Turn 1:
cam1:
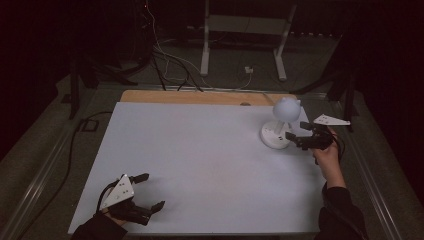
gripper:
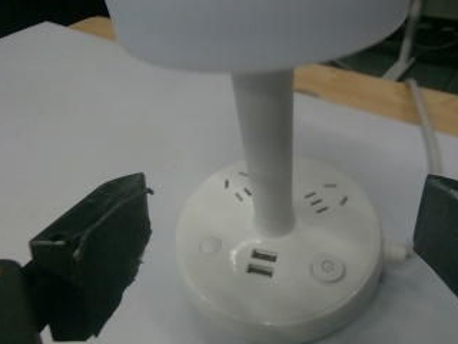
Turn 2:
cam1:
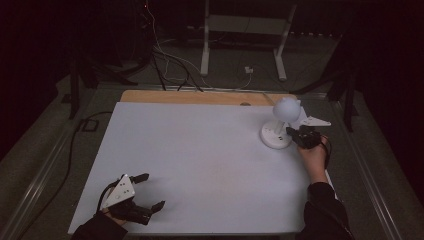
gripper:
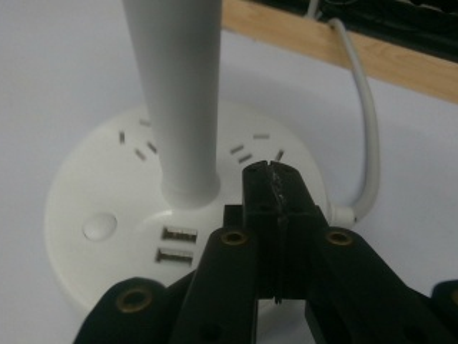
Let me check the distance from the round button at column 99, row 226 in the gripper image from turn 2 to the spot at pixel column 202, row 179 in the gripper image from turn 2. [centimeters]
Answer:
4.3 cm
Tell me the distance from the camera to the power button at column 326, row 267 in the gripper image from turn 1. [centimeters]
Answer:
15.2 cm
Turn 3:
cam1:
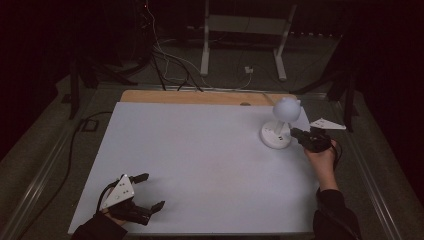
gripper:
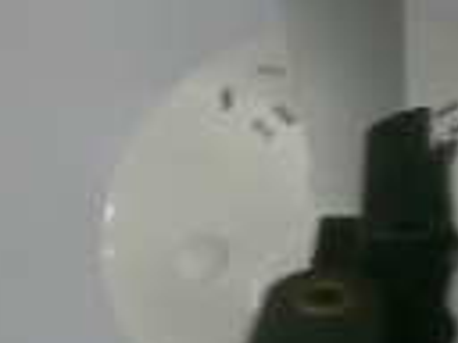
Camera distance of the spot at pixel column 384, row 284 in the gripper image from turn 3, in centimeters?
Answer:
7.6 cm
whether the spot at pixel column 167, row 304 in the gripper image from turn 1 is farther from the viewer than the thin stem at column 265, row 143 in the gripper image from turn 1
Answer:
Yes
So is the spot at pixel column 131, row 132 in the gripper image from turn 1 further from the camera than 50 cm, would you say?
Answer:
No
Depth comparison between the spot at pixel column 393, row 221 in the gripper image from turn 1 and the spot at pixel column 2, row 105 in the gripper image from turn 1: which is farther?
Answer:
The spot at pixel column 2, row 105 in the gripper image from turn 1
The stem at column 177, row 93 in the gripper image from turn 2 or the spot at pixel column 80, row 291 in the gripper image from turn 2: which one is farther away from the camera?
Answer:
The spot at pixel column 80, row 291 in the gripper image from turn 2
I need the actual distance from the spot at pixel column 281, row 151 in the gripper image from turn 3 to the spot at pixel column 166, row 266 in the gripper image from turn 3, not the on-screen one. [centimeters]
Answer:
3.6 cm
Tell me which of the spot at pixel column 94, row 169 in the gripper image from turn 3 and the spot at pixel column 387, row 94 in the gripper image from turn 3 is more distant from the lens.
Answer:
The spot at pixel column 94, row 169 in the gripper image from turn 3
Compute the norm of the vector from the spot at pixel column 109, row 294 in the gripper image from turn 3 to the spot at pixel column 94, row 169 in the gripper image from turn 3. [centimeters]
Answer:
6.8 cm
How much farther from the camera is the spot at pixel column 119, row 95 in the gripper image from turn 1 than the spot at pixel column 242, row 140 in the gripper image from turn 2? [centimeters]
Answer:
22.0 cm
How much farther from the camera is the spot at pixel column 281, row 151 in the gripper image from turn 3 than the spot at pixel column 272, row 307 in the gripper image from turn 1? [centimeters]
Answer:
3.6 cm
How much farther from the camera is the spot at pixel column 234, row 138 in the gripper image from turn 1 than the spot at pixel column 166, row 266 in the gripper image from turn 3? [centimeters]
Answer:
11.5 cm
